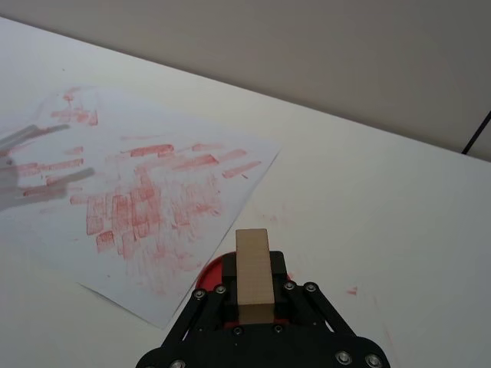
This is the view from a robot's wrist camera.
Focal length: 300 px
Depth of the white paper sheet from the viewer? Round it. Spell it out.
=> twenty-five centimetres
